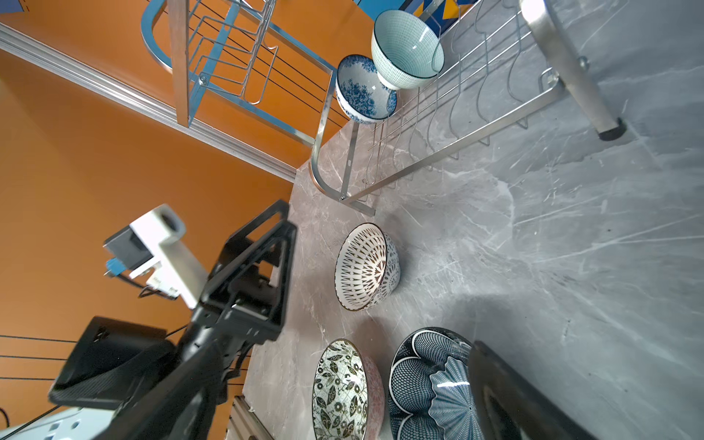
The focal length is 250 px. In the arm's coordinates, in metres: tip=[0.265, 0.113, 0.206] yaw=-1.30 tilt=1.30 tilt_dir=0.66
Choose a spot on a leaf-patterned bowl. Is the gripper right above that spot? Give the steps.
Leaf-patterned bowl: at (348, 387)
Spot straight below the gripper: (556, 385)
Offset right in the image ≈ -0.246 m
Offset up in the image ≈ 0.009 m
Image right, in the arm's axes = (cos(yaw), sin(yaw)) = (cos(-1.30), sin(-1.30)) = (0.267, -0.964)
Image up, in the arm's axes = (-sin(yaw), cos(yaw)) = (0.964, 0.267)
Move = offset right · image right + offset up · image up = -0.246 · (0.267, -0.964) + 0.009 · (0.964, 0.267) = (-0.057, 0.240) m
Goal = tip + move = (0.265, 0.113) + (-0.057, 0.240) = (0.208, 0.353) m
Length of the move = √((-0.057)² + 0.240²) = 0.247 m
Lined up (within 0.02 m)? 0.247 ≥ 0.02, so no
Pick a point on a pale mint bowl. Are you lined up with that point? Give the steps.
Pale mint bowl: at (407, 48)
Spot straight below the gripper: (556, 385)
Offset right in the image ≈ 0.007 m (measured in the arm's xy plane; from this camera angle, the point appears left of the landing spot)
Offset up in the image ≈ 0.412 m
Image right, in the arm's axes = (cos(yaw), sin(yaw)) = (cos(-1.30), sin(-1.30)) = (0.267, -0.964)
Image up, in the arm's axes = (-sin(yaw), cos(yaw)) = (0.964, 0.267)
Move = offset right · image right + offset up · image up = 0.007 · (0.267, -0.964) + 0.412 · (0.964, 0.267) = (0.399, 0.103) m
Goal = tip + move = (0.265, 0.113) + (0.399, 0.103) = (0.664, 0.216) m
Length of the move = √(0.399² + 0.103²) = 0.412 m
Lined up (within 0.02 m)? 0.412 ≥ 0.02, so no
